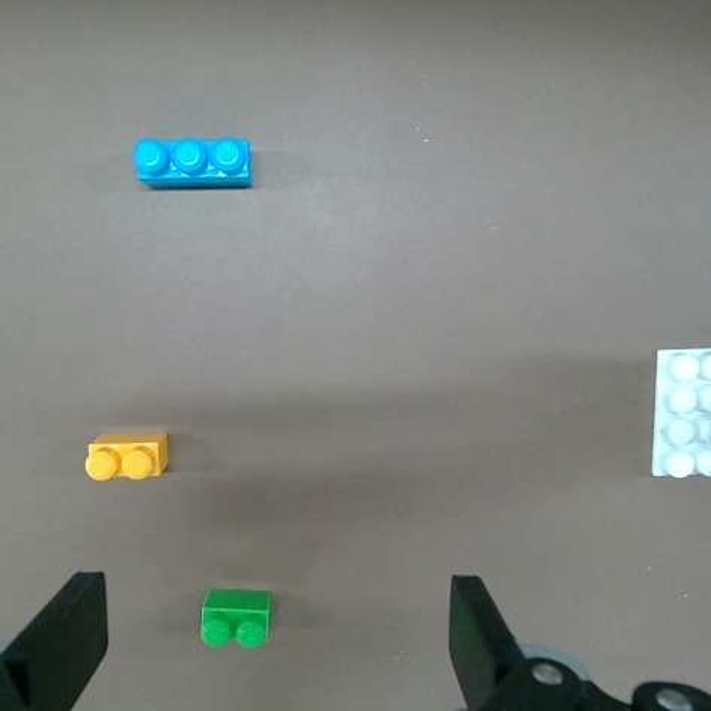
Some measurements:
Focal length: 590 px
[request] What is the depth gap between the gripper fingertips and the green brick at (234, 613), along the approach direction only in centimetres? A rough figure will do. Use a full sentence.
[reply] Ignoring sideways offset, the green brick at (234, 613) is ahead of the fingertips along the approach axis by 37 centimeters.
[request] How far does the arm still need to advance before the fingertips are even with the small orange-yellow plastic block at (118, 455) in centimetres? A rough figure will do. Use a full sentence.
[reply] The along-axis distance from the fingertips to the small orange-yellow plastic block at (118, 455) works out to 35 centimeters.
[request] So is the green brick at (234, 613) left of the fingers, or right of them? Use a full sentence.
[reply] Measured against the claw, the green brick at (234, 613) lies left.
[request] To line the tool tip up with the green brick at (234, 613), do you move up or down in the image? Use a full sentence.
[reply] Judging by the wrist camera, the tool tip reaches alignment with the green brick at (234, 613) by moving down.
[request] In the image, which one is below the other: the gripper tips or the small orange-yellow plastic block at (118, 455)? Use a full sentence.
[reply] In the image, the gripper tips are below the small orange-yellow plastic block at (118, 455).
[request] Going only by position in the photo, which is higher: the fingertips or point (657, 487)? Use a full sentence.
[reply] In the photo, point (657, 487) appears higher than the fingertips.
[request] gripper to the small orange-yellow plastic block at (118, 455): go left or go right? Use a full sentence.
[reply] To reach the small orange-yellow plastic block at (118, 455), the hand has to go left.
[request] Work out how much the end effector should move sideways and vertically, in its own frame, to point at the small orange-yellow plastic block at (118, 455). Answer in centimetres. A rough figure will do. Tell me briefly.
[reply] Move 17 centimeters left and 5 centimeters down.
